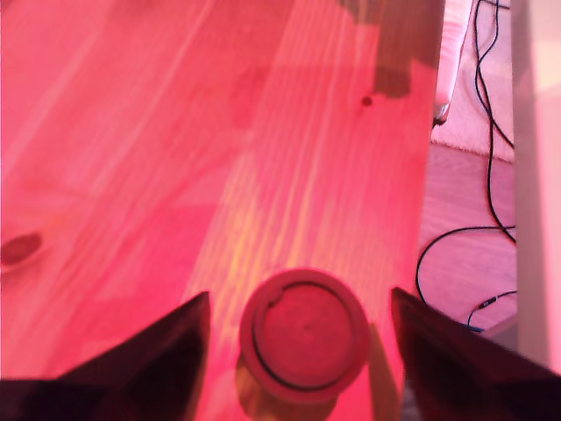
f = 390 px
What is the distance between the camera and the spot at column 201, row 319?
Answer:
4.5 inches.
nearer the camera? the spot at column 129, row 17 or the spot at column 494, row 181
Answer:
The spot at column 129, row 17.
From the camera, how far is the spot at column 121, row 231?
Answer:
6.2 inches.
